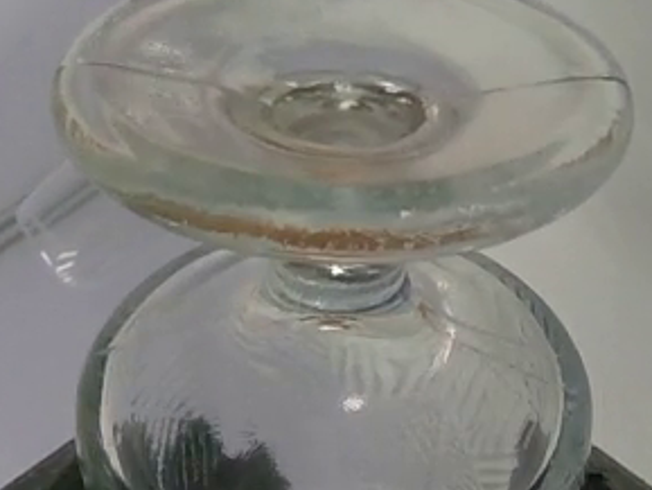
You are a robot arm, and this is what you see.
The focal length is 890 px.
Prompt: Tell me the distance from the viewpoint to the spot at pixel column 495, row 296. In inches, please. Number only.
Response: 4.5

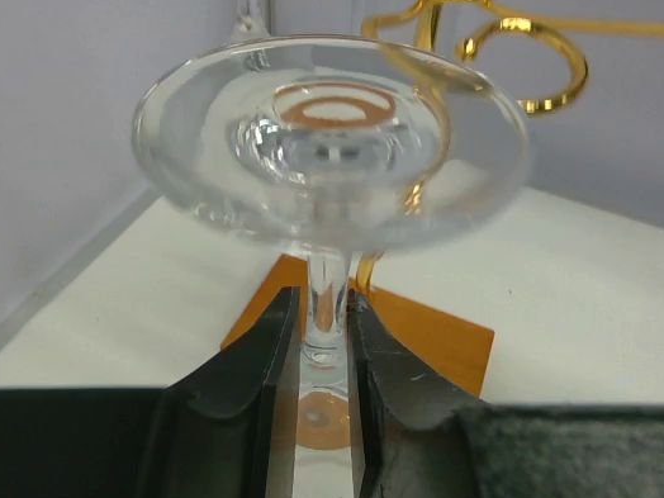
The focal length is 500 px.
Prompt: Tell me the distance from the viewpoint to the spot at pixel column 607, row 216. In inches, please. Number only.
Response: 23.2

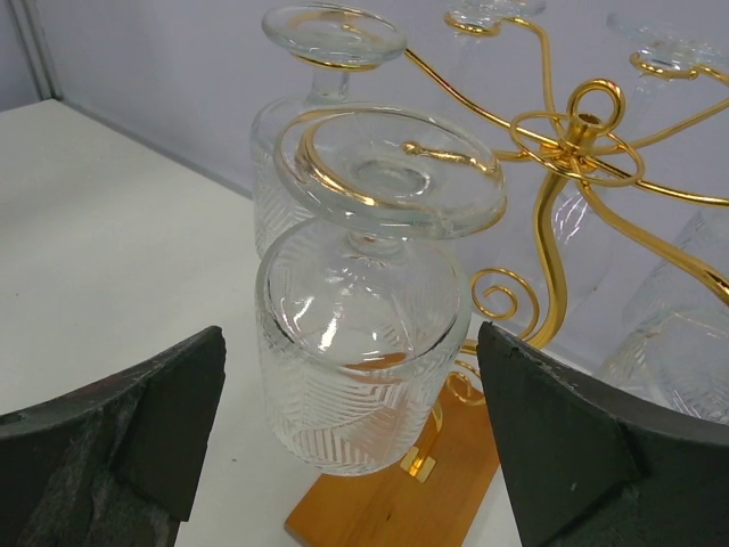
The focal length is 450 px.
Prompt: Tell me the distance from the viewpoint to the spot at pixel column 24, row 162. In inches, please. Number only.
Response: 24.8

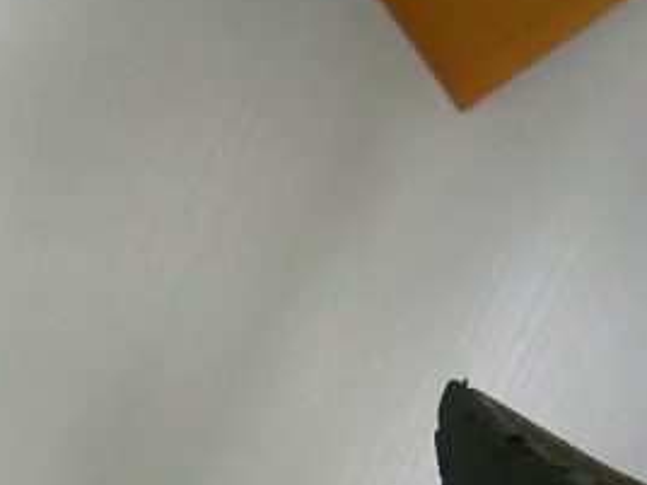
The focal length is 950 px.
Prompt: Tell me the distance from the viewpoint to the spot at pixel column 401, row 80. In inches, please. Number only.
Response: 15.4

